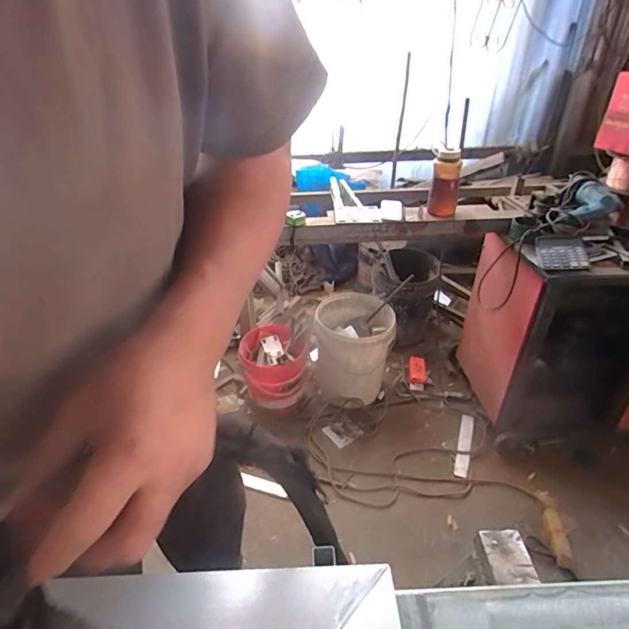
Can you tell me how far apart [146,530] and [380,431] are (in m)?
1.577

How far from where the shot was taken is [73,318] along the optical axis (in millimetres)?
248

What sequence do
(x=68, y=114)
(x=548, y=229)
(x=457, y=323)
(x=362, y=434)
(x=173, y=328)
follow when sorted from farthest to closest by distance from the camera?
1. (x=457, y=323)
2. (x=362, y=434)
3. (x=548, y=229)
4. (x=173, y=328)
5. (x=68, y=114)

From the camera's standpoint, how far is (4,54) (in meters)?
0.163

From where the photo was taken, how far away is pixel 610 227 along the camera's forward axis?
144.4 centimetres

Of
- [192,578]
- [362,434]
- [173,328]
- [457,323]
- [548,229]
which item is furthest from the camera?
[457,323]

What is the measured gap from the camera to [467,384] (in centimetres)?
190.3

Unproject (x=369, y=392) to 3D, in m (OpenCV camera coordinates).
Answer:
(0.246, 0.345, 1.828)

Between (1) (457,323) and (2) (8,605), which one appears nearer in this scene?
(2) (8,605)

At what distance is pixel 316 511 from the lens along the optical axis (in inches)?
19.69

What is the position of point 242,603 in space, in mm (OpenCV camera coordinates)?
(-61, 243, 347)

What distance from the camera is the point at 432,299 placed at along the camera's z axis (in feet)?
7.540

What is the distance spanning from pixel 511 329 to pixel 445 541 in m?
0.729

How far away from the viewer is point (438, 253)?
208.5 centimetres

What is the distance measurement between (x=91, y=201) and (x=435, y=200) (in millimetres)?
1363

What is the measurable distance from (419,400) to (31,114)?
5.995 ft

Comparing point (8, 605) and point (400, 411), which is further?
point (400, 411)

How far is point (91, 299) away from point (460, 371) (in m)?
1.978

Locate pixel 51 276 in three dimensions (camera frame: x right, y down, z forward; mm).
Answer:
(-140, -20, 219)

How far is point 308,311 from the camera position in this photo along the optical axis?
246.3 centimetres

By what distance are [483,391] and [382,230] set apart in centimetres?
85.0

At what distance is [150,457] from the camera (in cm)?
21.5

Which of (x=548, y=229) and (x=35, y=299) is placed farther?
(x=548, y=229)
